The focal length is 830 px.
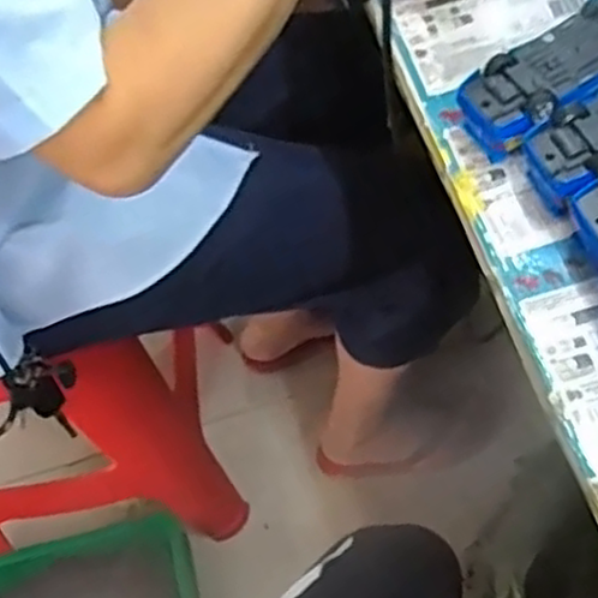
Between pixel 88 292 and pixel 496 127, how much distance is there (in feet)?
1.244

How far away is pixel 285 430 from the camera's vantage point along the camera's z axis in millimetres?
1191

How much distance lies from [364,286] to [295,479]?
1.440 feet

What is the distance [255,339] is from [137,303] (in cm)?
52.9

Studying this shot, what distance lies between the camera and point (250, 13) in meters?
0.509

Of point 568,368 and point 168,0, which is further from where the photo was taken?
point 168,0

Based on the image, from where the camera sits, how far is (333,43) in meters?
0.999

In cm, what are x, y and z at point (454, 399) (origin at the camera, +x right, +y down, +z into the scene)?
(22.1, 14.2, 115.2)

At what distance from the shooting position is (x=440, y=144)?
548 millimetres

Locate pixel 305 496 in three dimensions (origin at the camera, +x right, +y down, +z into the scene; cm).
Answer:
(0.9, 28.6, 117.3)

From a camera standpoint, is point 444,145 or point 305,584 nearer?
point 444,145

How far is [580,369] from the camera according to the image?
441 millimetres

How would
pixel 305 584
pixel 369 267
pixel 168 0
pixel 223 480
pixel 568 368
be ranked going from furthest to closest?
pixel 223 480 → pixel 369 267 → pixel 305 584 → pixel 168 0 → pixel 568 368

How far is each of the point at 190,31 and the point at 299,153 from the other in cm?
32.2

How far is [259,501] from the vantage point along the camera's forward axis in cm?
117.3

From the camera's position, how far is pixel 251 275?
79.7 centimetres

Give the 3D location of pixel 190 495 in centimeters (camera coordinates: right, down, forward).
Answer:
(-14.4, 26.4, 110.2)

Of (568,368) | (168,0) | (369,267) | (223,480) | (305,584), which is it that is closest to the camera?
(568,368)

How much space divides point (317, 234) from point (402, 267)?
0.295 feet

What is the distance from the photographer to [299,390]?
4.167 ft

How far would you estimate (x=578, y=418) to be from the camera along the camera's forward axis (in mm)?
423

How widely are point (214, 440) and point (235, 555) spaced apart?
0.572ft

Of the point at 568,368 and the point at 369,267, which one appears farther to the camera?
the point at 369,267
